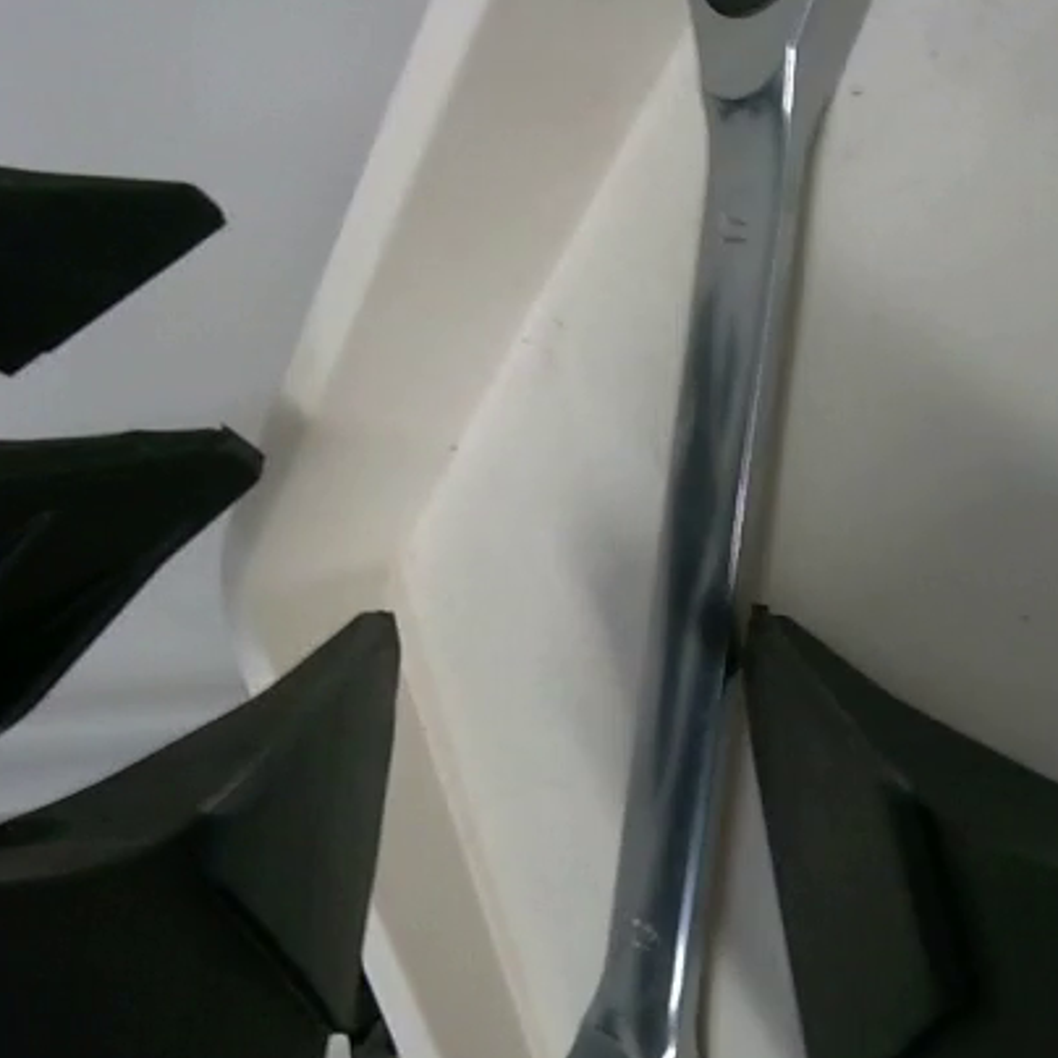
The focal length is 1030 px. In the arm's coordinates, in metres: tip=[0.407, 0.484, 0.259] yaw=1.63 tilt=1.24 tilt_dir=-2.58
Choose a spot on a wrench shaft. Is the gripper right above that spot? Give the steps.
Wrench shaft: at (718, 498)
Where the gripper would land: (691, 628)
Offset right in the picture ≈ 0.005 m
Offset up in the picture ≈ 0.021 m
Picture right, in the arm's axes = (cos(yaw), sin(yaw)) = (cos(1.63), sin(1.63)) = (-0.059, 0.998)
Picture up, in the arm's axes = (-sin(yaw), cos(yaw)) = (-0.998, -0.059)
Move = offset right × picture right + offset up × picture up = 0.005 × (-0.059, 0.998) + 0.021 × (-0.998, -0.059) = (-0.021, 0.004) m
Goal = tip + move = (0.407, 0.484) + (-0.021, 0.004) = (0.386, 0.488) m
Length of the move = √((-0.021)² + 0.004²) = 0.021 m
Lined up (within 0.02 m)? 0.021 ≥ 0.02, so no
